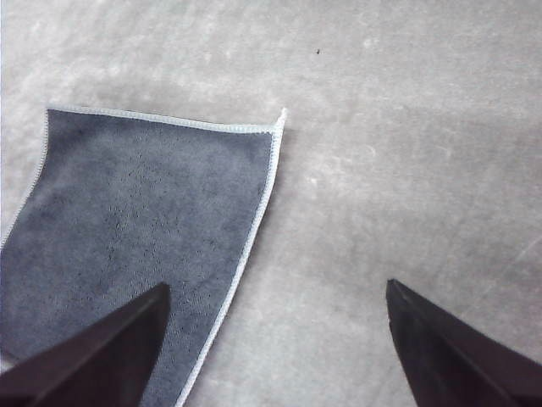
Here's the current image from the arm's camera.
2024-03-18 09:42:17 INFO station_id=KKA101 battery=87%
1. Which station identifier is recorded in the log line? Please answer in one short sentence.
The recorded station identifier is KKA101.
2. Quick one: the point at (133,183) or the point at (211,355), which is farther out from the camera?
point at (133,183)
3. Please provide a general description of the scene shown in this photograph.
A dark grey cloth with a pale stitched border lies on a mottled grey surface, towards the left of the view. Two dark gripper fingers extend into the frame from the bottom, and the right side of the surface is largely bare.
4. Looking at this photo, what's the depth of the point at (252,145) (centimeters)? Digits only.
28.6
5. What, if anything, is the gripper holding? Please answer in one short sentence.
The gripper does not appear to be holding anything.
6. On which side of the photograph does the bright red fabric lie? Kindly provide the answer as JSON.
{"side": "left", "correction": "The fabric is dark grey, not bright red."}
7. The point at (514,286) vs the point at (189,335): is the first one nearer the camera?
yes
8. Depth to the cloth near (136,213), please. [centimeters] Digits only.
31.1
